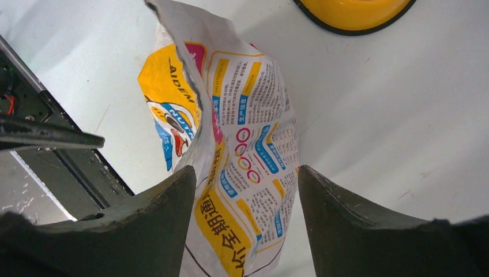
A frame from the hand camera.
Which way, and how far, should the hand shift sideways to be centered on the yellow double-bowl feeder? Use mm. 160 mm to the right
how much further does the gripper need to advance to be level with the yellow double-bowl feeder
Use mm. 301 mm
